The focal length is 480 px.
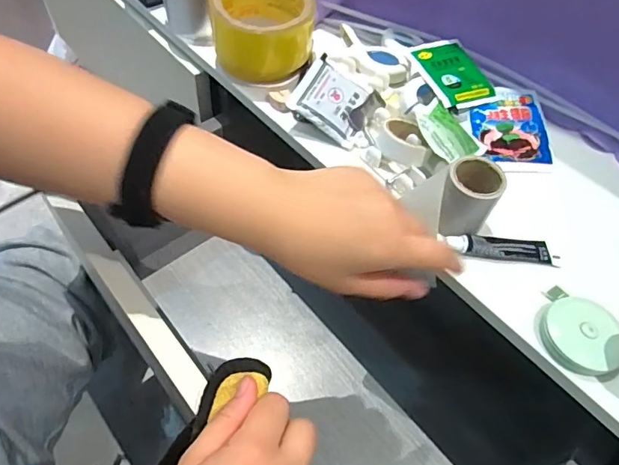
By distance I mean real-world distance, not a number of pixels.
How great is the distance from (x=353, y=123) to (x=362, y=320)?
0.755ft

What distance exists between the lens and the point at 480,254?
1.172ft

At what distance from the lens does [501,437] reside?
0.468 meters

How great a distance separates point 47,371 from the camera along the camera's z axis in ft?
1.572

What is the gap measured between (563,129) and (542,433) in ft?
0.919

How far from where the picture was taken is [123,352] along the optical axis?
2.519ft

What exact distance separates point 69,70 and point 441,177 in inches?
10.06

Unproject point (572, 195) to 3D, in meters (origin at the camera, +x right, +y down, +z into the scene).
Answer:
(0.222, -0.032, 0.412)

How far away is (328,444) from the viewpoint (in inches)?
18.53

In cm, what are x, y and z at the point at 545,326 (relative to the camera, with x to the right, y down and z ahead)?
(15.6, 6.2, 32.6)

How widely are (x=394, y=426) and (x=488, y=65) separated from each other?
36.4cm

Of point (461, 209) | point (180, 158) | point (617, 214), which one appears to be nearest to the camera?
point (180, 158)

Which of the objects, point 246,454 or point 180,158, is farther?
point 180,158

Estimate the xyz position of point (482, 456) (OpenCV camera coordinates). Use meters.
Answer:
(0.165, 0.214, 0.468)

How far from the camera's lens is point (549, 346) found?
1.057 feet

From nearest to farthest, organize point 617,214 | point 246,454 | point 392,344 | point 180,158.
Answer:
1. point 246,454
2. point 180,158
3. point 617,214
4. point 392,344

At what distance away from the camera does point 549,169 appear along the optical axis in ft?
1.374

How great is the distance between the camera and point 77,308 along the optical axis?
1.748ft

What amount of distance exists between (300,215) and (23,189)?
2.731 feet

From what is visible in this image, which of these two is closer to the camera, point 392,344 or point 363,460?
point 363,460

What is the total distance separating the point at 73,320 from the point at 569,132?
0.534 meters

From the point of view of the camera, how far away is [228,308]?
0.543 m

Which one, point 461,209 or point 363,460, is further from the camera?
point 363,460
